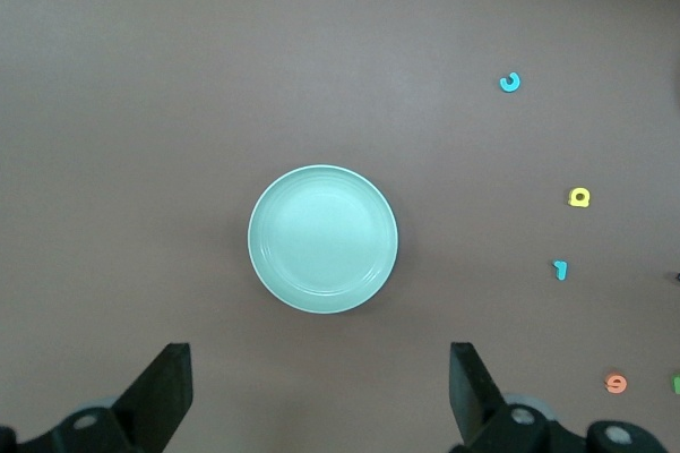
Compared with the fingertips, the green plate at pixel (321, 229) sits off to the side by 2.8cm to the left.
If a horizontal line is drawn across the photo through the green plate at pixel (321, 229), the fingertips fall below it.
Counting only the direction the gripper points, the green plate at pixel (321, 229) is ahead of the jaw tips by 43.0cm.
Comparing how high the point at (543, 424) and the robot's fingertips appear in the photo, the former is lower.
